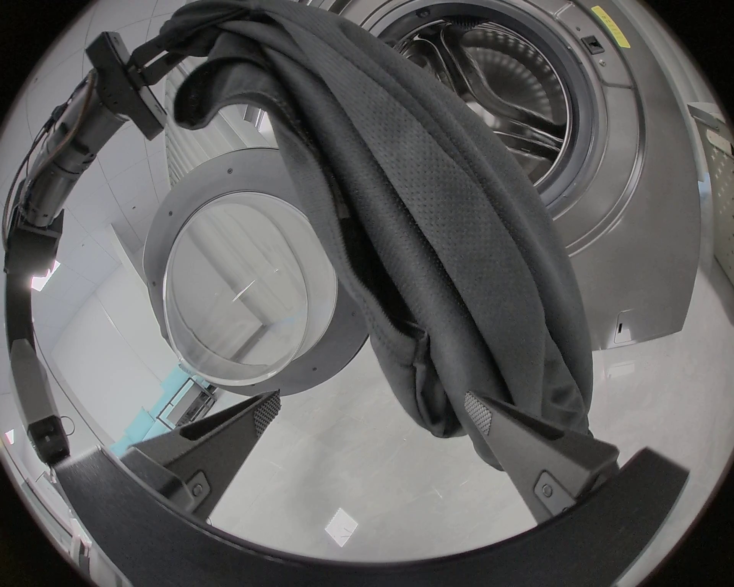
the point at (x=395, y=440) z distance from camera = 16 in
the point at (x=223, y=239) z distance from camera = 10 in
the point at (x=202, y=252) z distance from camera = 10 in
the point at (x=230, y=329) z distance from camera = 12 in
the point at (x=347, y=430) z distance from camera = 21 in
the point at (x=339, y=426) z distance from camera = 22 in
